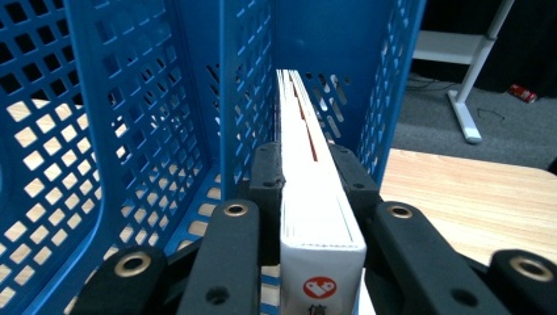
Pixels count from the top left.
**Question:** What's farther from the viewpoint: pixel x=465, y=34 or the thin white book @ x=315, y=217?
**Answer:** Pixel x=465, y=34.

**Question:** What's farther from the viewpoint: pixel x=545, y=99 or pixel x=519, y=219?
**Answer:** Pixel x=545, y=99.

